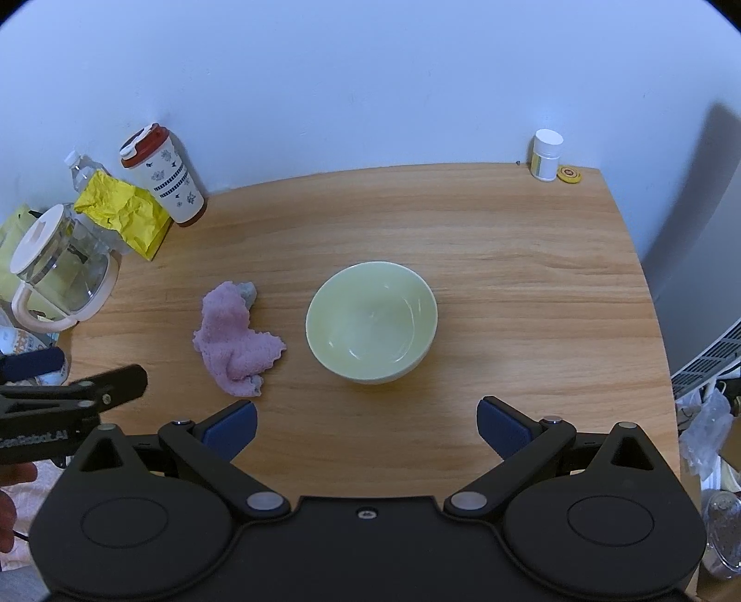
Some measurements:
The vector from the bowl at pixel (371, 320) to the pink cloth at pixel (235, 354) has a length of 14.9 cm.
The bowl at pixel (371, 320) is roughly 11.4 cm across.
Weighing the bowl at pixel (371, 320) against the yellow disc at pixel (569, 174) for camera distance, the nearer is the bowl.
